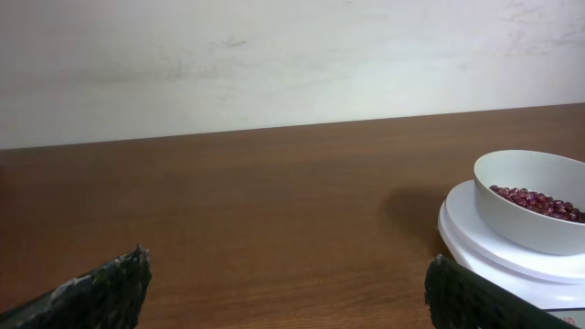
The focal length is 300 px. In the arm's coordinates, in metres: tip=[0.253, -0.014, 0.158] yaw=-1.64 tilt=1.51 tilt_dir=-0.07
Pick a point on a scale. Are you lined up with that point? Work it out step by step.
Scale: at (541, 277)
Going straight down, the gripper lands: below the image
Gap right in the image ≈ 0.204 m
Gap up in the image ≈ 0.104 m
Image right, in the arm's axes = (cos(yaw), sin(yaw)) = (cos(-1.64), sin(-1.64)) = (-0.069, -0.998)
Image up, in the arm's axes = (-sin(yaw), cos(yaw)) = (0.998, -0.069)
Move = gap right · image right + gap up · image up = 0.204 · (-0.069, -0.998) + 0.104 · (0.998, -0.069) = (0.090, -0.211) m
Goal = tip + move = (0.253, -0.014) + (0.090, -0.211) = (0.343, -0.225) m
Distance to move = √(0.090² + (-0.211)²) = 0.229 m
Lined up (within 0.02 m)? 0.229 ≥ 0.02, so no
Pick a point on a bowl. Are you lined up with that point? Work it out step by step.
Bowl: at (541, 172)
Going straight down, the gripper lands: below the image
Gap right in the image ≈ 0.261 m
Gap up in the image ≈ 0.205 m
Image right, in the arm's axes = (cos(yaw), sin(yaw)) = (cos(-1.64), sin(-1.64)) = (-0.069, -0.998)
Image up, in the arm's axes = (-sin(yaw), cos(yaw)) = (0.998, -0.069)
Move = gap right · image right + gap up · image up = 0.261 · (-0.069, -0.998) + 0.205 · (0.998, -0.069) = (0.187, -0.275) m
Goal = tip + move = (0.253, -0.014) + (0.187, -0.275) = (0.440, -0.289) m
Distance to move = √(0.187² + (-0.275)²) = 0.333 m
Lined up (within 0.02 m)? 0.333 ≥ 0.02, so no
